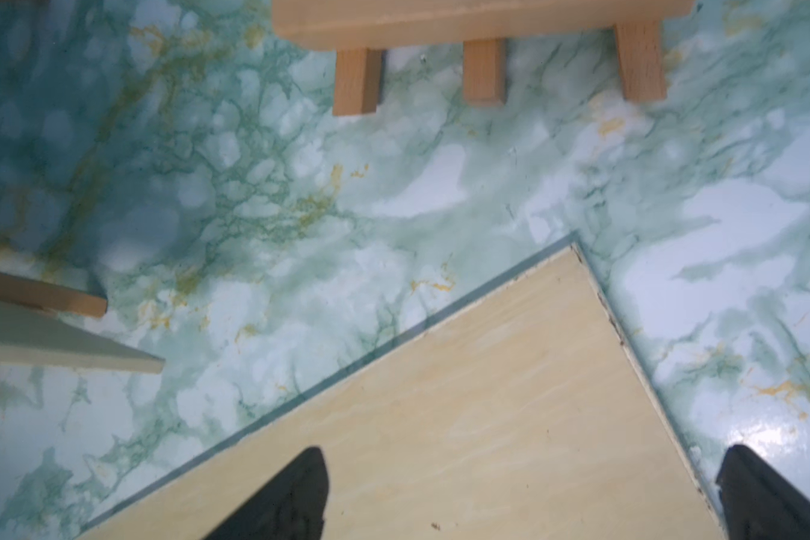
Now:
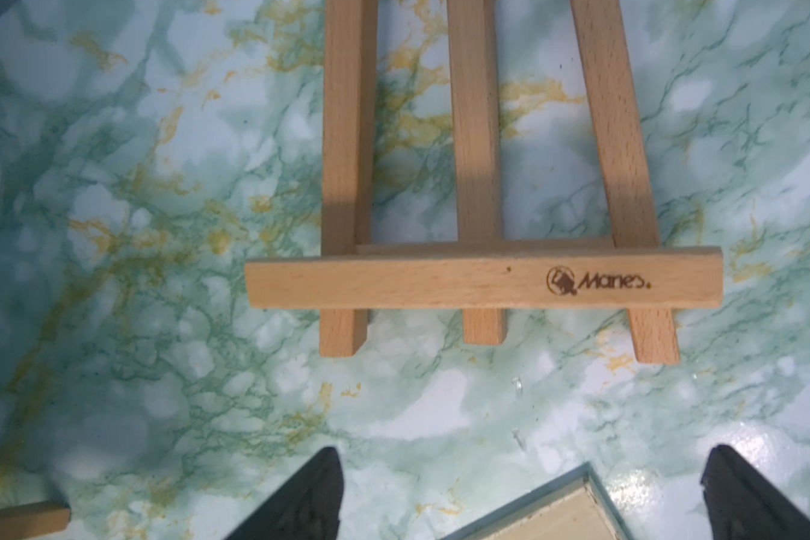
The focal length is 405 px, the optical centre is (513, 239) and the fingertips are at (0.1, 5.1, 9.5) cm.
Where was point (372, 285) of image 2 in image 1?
out of view
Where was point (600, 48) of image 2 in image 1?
out of view
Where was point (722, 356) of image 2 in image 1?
[711, 113]
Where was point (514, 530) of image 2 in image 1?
[500, 294]
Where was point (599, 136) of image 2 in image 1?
out of view
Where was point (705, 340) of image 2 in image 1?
[695, 97]
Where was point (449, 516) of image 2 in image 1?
[441, 292]
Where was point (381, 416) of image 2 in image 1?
[385, 195]
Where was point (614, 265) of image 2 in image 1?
out of view
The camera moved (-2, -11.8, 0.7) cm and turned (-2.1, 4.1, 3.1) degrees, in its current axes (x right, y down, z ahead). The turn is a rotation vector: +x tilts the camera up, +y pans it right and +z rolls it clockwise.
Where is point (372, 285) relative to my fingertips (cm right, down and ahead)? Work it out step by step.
Match in image 1: out of view, so can't triangulate
Depth: about 16.0 cm
Right of the camera = (x - centre x) * depth / focal length = (372 - 513) * 16.0 / 405 = -5.6 cm
Down from the camera = (y - centre y) * depth / focal length = (285 - 239) * 16.0 / 405 = 1.8 cm
Offset = (right, down, depth) - fingertips = (-5.6, 1.8, 16.0) - (0.1, 5.1, 9.5) = (-5.7, -3.3, 6.5) cm
Between the fingers? no
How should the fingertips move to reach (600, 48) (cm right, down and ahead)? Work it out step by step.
Match in image 1: out of view, so can't triangulate
Depth: about 16.0 cm
Right of the camera: about 3.4 cm
Down from the camera: about -7.0 cm
Offset = (right, down, depth) - fingertips = (3.4, -7.0, 16.0) - (0.1, 5.1, 9.5) = (3.3, -12.1, 6.5) cm
Between the fingers? no
